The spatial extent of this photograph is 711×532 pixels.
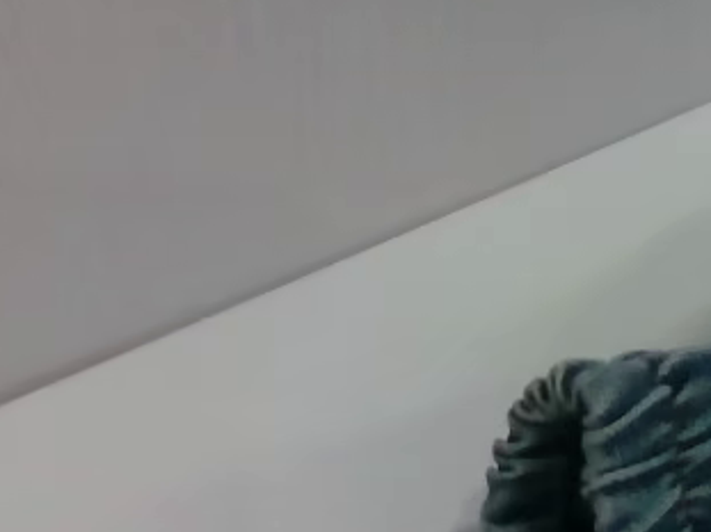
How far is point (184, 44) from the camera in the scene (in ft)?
0.996

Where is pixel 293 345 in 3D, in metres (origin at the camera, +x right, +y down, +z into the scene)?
(-0.016, 0.020, 0.356)

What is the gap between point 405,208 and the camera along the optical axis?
1.203 ft

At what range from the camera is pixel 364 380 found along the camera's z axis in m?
0.347

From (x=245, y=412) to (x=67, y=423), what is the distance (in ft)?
0.141

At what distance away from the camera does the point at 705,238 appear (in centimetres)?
36.6

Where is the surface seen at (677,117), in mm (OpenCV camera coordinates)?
(93, -43, 395)

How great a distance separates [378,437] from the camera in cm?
33.5

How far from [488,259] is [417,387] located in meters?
0.045

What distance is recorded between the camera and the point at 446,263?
0.368m

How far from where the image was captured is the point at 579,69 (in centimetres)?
36.1

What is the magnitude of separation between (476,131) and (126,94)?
96 mm

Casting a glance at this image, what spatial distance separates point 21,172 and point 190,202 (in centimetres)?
4.1

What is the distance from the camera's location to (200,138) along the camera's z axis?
0.322 m

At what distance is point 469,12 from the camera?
13.04 inches

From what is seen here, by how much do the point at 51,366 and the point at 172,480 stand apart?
0.143 feet

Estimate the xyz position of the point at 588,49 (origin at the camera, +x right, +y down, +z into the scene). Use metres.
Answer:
(0.060, -0.056, 0.357)

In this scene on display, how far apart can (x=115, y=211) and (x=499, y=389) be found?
0.101 meters
